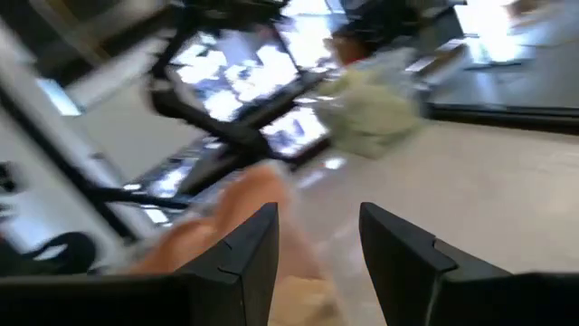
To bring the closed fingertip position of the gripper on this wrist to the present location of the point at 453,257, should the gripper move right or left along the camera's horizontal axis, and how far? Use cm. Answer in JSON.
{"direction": "right", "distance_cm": 2.5}

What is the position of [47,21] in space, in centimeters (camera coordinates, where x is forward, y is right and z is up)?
(308.3, -261.6, 151.1)

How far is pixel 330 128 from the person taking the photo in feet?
2.270

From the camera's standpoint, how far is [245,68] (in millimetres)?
3369

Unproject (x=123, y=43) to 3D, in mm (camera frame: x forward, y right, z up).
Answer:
(3298, -1935, 1360)

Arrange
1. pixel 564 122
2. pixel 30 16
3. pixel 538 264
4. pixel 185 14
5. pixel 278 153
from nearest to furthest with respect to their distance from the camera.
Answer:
pixel 538 264 → pixel 564 122 → pixel 185 14 → pixel 278 153 → pixel 30 16

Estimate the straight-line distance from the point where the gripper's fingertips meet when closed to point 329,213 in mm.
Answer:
398

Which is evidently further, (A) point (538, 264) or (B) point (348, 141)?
(B) point (348, 141)

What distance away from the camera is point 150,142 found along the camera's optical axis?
318.0 centimetres

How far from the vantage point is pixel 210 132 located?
0.747 meters

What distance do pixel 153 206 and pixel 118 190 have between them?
0.291 feet

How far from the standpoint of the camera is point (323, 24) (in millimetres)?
3549

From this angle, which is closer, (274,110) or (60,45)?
(274,110)

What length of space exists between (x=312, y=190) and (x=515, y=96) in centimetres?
242.6

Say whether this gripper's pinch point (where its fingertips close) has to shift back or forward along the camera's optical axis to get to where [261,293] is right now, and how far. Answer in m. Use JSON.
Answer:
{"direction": "back", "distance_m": 0.035}

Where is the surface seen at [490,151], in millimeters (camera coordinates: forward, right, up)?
(409, 276, 17)

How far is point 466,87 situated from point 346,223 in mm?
3046

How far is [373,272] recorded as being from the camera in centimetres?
9.3

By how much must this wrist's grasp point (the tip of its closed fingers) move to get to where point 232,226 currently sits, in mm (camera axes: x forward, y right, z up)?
(164, -68, -40)

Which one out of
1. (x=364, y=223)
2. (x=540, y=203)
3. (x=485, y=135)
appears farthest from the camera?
(x=485, y=135)

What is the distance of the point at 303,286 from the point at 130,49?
3.864 metres

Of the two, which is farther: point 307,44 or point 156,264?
point 307,44

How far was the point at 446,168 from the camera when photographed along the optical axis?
0.429 meters

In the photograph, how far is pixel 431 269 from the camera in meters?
0.061

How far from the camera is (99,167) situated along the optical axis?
3134 mm

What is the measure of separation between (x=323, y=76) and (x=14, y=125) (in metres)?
0.885

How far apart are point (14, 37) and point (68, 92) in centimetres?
68.2
